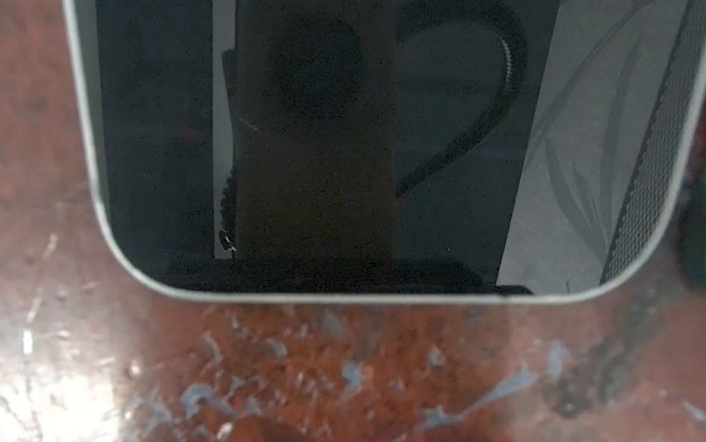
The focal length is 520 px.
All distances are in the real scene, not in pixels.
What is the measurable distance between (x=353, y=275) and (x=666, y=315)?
0.049m

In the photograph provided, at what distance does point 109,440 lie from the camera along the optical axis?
0.077m

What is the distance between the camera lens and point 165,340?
74mm

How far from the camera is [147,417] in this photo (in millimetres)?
77

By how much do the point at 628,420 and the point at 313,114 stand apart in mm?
68

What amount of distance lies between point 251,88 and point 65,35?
0.081ft

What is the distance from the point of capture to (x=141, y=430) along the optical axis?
0.253 ft

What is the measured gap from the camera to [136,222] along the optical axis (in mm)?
64

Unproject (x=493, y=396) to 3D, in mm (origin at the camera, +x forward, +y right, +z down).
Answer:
(81, 22, 26)

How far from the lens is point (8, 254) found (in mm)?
70

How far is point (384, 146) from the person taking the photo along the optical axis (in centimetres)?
6.4

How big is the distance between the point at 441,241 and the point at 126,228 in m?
0.040

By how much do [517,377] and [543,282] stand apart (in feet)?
0.062

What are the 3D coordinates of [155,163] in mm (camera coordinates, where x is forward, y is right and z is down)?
(63, -24, -6)

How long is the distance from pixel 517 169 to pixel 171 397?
58 mm

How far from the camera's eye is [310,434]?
80mm

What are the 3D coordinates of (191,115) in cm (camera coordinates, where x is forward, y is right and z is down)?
(6.2, -1.9, -1.1)

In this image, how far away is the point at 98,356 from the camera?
0.074 m
